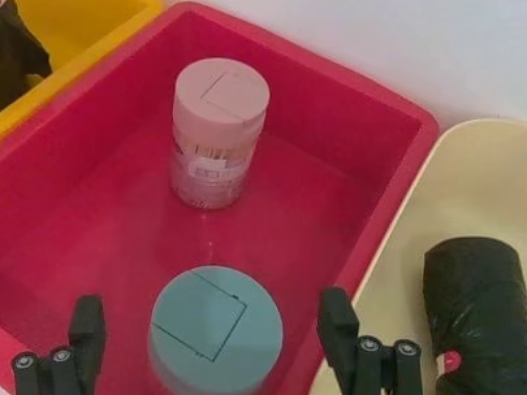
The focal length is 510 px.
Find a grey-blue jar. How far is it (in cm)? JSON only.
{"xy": [215, 334], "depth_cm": 18.7}
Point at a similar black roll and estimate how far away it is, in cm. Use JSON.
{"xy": [488, 380], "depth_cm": 23.2}
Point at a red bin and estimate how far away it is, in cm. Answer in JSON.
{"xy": [33, 263], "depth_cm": 28.7}
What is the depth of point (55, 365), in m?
0.148
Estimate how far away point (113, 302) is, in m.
0.280
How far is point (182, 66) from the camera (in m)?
0.359
